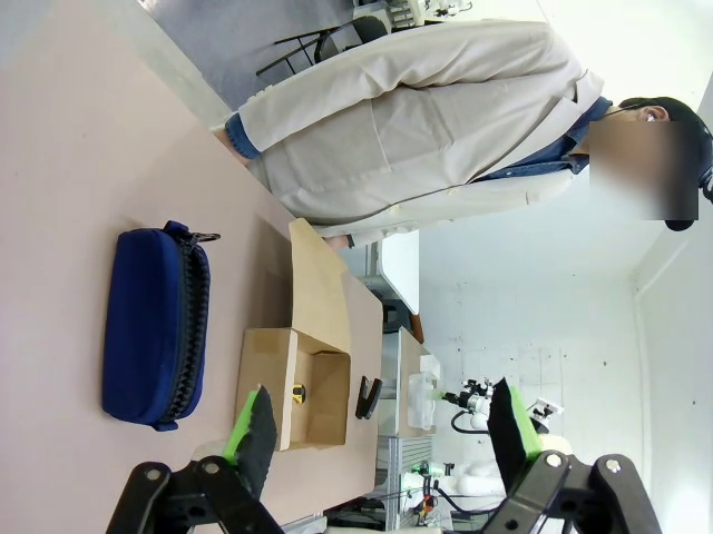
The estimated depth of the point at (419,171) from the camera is 70.8cm.
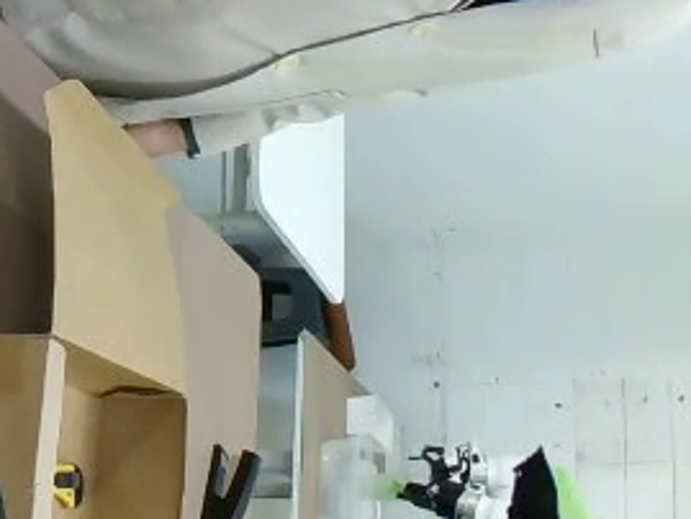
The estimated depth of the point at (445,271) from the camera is 356.0cm.
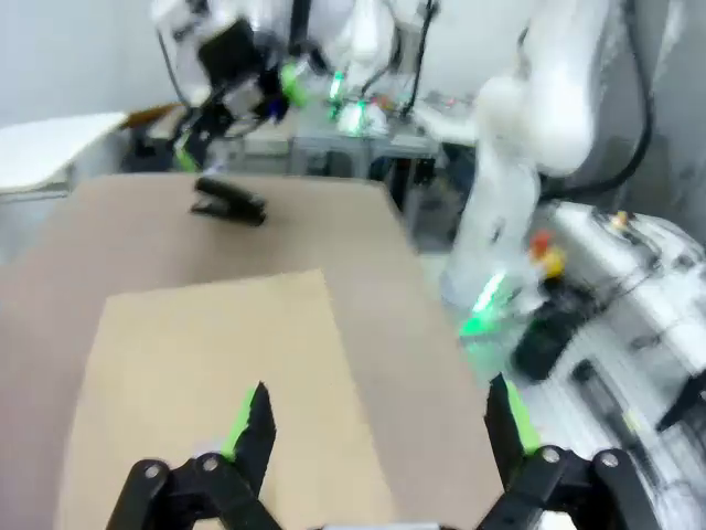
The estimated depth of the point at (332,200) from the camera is 67.9cm.
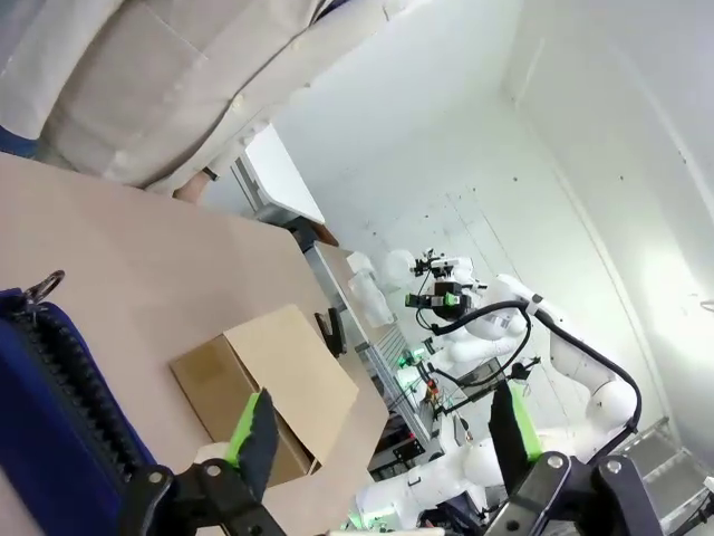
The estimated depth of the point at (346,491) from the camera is 61.8cm.
